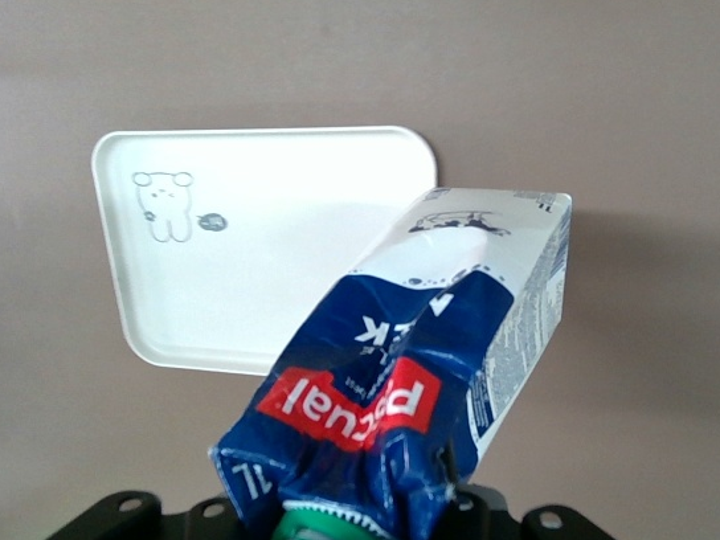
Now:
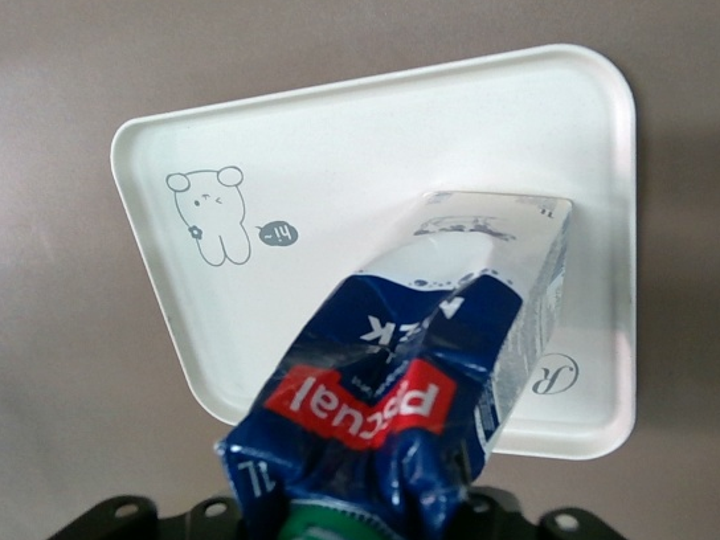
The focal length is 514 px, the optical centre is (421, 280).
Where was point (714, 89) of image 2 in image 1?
[478, 162]
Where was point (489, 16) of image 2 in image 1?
[360, 104]
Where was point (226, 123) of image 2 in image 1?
[185, 144]
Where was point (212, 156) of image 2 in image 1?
[173, 164]
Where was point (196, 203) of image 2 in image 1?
[154, 195]
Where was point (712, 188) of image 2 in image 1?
hidden
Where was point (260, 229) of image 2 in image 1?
[199, 218]
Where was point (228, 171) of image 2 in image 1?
[182, 175]
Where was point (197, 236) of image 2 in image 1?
[151, 219]
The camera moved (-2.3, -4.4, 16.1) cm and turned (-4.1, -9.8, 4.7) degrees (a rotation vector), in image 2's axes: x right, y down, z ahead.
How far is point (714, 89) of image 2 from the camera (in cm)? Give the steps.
Same point in image 1: (478, 162)
Lens distortion: small
With the camera's turn undone = (478, 162) rotated by (4.1, 9.8, -4.7) degrees = (560, 110)
Disparity in x = 560 - 714 = -154 px
Pixels from centre = 560 - 421 = 139 px
Depth = (focal length * move right - pixels from centre * move ahead) / disparity = (514 * (-2.3) - 139 * 16.1) / (-154) = (-1182.2 - 2237.9) / (-154) = -3420.1 / (-154) = 22.2 cm
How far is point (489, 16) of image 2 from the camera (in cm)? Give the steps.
Same point in image 1: (360, 104)
Lens distortion: small
With the camera's turn undone = (360, 104) rotated by (4.1, 9.8, -4.7) degrees = (432, 66)
Disparity in x = 432 - 489 = -57 px
Pixels from centre = 432 - 421 = 11 px
Depth = (focal length * move right - pixels from centre * move ahead) / disparity = (514 * (-2.3) - 11 * 16.1) / (-57) = (-1182.2 - 177.1) / (-57) = -1359.3 / (-57) = 23.8 cm
